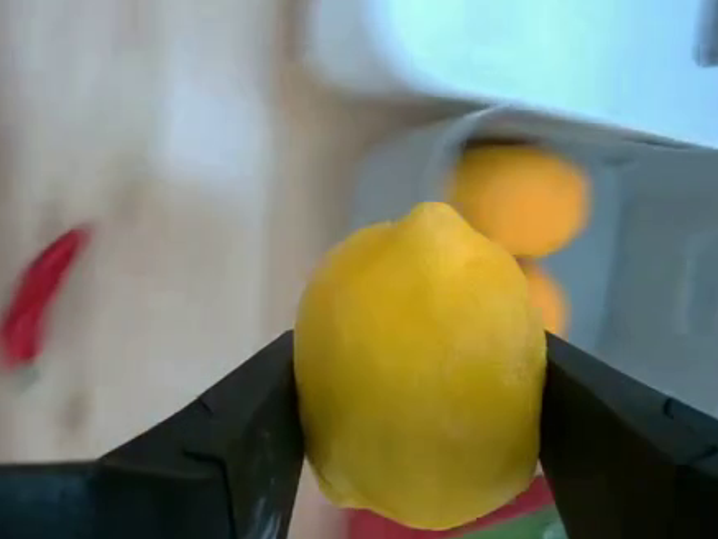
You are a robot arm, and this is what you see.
(1) Is the camera closer to the yellow lemon at (419, 365) than to the point at (676, 321)?
Solution: yes
(2) From where this photo was taken, how far away is the point at (712, 224) in mm?
Solution: 278 mm
(3) Next: depth of the point at (449, 36) minus depth of the point at (22, 426). Answer in mm.
Solution: 45 mm
(4) Quick one: depth of the point at (253, 515) in mm?
Solution: 73 mm
(5) How much distance separates the camera from the point at (543, 4) in mm?
Solution: 268 mm
(6) Compute the depth of the point at (483, 22) in camera coordinates. Answer in mm.
Solution: 255 mm
